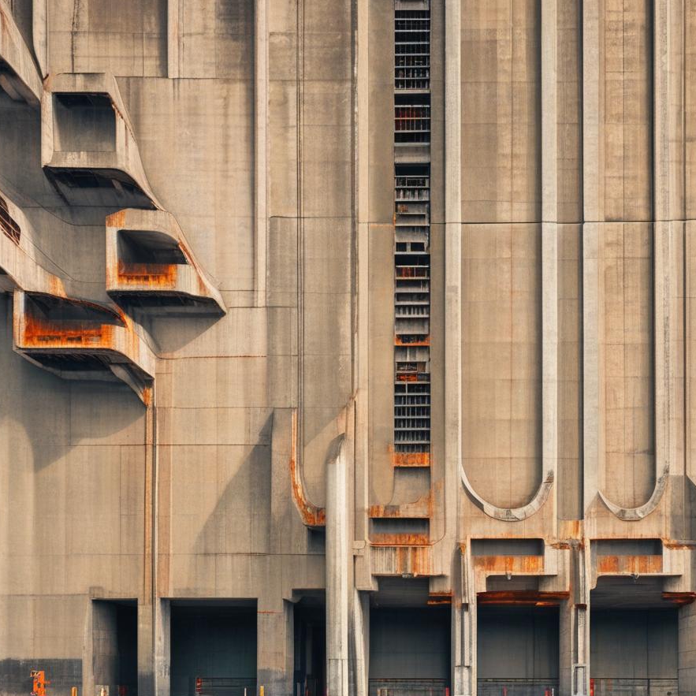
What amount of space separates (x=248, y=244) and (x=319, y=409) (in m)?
7.41

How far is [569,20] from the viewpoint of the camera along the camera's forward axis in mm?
62428

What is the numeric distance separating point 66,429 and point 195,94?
14.8 metres

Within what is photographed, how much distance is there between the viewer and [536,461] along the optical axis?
202 ft

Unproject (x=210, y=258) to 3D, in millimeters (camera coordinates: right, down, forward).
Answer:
(-5690, -3707, 61529)

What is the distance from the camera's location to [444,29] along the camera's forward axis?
62.0 meters

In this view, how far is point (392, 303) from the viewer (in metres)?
61.9

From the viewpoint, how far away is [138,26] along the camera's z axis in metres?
61.8

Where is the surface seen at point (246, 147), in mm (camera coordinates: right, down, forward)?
(-4207, -8284, 61689)

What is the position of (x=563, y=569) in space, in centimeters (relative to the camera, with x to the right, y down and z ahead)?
(864, 889, 6001)

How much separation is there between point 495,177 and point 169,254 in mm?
13878

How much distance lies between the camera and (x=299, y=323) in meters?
61.4

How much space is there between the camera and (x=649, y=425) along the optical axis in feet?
202

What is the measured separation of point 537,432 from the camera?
61.5 m

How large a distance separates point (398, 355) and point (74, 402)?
13.4 meters

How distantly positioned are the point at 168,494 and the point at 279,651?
25.5 ft

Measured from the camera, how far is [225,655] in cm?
6664

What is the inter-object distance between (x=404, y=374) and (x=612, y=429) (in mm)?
8896
